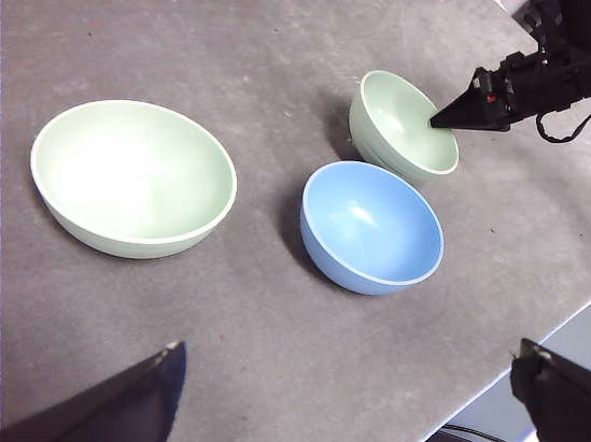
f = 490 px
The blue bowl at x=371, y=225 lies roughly 36.3 cm from the fingertips.
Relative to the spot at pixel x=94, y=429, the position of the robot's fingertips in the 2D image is higher.
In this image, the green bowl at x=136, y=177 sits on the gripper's left.
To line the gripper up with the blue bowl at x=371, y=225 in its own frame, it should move 2.0 cm right and 6.8 cm down.
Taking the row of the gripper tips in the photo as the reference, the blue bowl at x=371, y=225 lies above it.
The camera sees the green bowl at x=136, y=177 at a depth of 40.8 cm.
